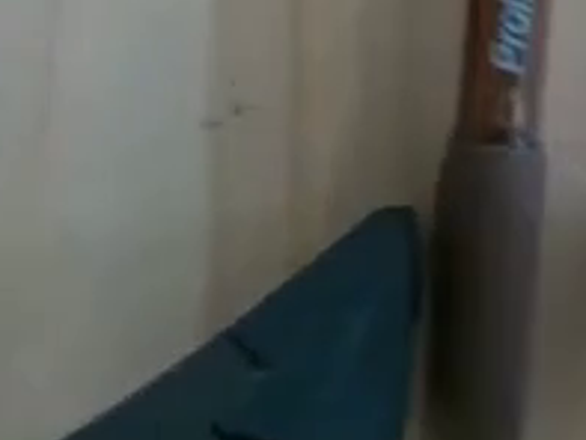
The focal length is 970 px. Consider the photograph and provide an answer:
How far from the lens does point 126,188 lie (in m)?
0.11

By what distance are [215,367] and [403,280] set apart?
2.5 cm

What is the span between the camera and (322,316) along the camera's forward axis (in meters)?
0.08

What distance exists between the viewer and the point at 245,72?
10.6 centimetres

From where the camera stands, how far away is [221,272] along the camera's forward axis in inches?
4.27

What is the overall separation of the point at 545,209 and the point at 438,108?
16 mm

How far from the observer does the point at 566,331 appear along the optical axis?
101 millimetres

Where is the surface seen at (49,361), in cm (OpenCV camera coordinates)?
(-2.5, 1.5, 11.2)

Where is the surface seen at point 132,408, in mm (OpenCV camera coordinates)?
(-10, 12, 68)

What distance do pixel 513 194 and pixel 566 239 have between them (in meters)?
0.01

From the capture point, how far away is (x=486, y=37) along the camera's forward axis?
95 millimetres

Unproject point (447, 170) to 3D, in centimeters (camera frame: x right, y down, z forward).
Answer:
(1.6, -0.5, 9.7)

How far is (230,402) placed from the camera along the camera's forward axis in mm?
67

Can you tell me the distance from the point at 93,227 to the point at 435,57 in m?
0.04

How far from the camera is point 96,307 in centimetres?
11.1

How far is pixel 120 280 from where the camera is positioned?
4.32 inches
